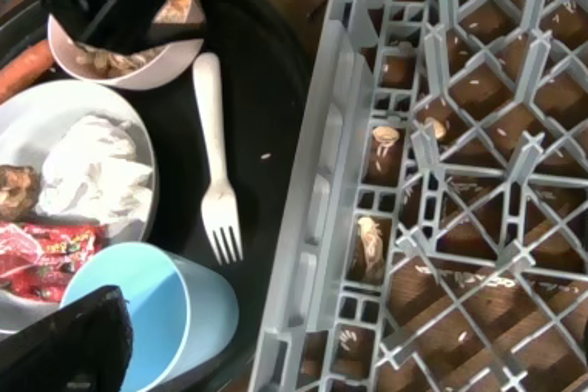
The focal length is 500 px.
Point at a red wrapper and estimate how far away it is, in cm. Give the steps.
Location: (27, 256)
Endpoints: (21, 297), (30, 223)
Size in pixels = sqrt((30 - 21)^2 + (297 - 223)^2) = 75 px
True size ≈ 5.3 cm
Distance from the camera = focal length * true size / size in pixels = 500 * 5.3 / 75 = 35.3 cm
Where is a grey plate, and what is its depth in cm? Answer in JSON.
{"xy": [13, 139], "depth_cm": 40.8}
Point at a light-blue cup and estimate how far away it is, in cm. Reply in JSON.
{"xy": [195, 297], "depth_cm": 27.4}
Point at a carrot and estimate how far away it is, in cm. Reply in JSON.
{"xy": [23, 70], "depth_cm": 40.9}
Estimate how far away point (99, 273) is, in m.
0.287
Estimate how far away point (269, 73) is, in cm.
37.9
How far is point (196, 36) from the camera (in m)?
0.343
